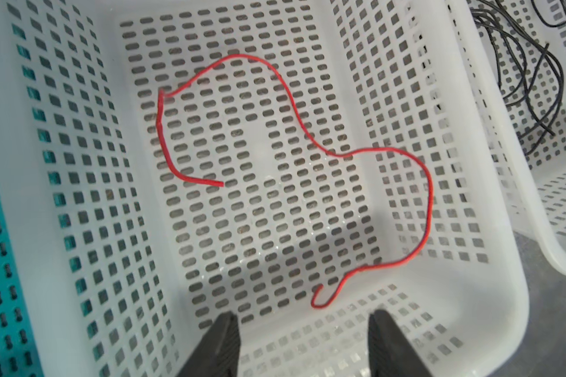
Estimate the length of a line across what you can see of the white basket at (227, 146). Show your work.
Physical size: about 26.0 cm
Edge pixels: (1, 200), (470, 89)
Apparent size = sqrt((470 - 1)^2 + (200 - 89)^2) = 482 px
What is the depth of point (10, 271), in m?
0.222
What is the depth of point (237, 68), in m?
0.265
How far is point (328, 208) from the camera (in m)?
0.276
